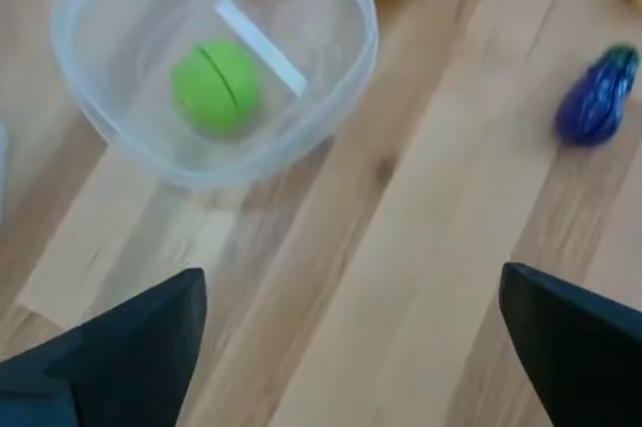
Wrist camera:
Question: Viewed from the camera, which direction does the purple toy eggplant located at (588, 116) move if it trades places with the green toy fruit located at (212, 79): left or right?
Answer: Left

Question: Turn this photo 90° to the right: does the green toy fruit located at (212, 79) end up above or below the purple toy eggplant?
Answer: Above

